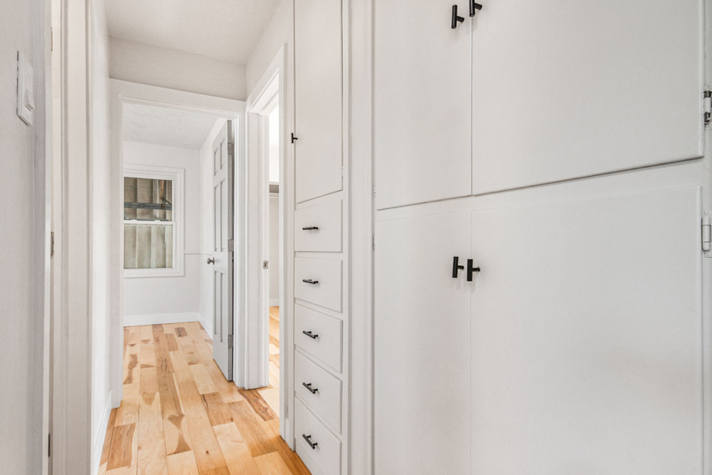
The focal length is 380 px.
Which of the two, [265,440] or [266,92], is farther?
[266,92]

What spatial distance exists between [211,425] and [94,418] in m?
0.69

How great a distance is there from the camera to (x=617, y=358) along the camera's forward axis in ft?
2.10

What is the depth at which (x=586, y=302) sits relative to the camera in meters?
0.69

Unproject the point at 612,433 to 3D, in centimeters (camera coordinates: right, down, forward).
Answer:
(43, 33, 64)

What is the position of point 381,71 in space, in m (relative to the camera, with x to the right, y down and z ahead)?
(0.08, -0.55, 1.28)

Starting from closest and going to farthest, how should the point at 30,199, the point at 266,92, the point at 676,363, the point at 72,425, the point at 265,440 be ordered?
the point at 676,363
the point at 30,199
the point at 72,425
the point at 265,440
the point at 266,92

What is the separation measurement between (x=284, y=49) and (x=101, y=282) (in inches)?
63.0

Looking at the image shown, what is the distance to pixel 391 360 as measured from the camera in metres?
1.20

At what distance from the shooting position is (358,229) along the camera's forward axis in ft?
4.52

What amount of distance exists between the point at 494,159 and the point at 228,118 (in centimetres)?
253

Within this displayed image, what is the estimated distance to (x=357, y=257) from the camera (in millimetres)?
1379

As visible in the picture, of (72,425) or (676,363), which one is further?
(72,425)

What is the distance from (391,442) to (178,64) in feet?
9.16

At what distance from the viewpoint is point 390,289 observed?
1.22 m

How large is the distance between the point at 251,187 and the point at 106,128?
0.95m

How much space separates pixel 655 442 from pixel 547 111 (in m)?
0.59

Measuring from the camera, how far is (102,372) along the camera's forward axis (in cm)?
203

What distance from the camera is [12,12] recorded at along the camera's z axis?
1.99 ft

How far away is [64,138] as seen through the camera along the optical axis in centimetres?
139

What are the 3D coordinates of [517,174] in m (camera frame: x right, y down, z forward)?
(0.34, -0.13, 0.81)

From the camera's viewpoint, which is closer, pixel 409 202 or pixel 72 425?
pixel 409 202

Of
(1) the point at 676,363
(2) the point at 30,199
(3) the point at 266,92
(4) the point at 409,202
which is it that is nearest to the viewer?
(1) the point at 676,363
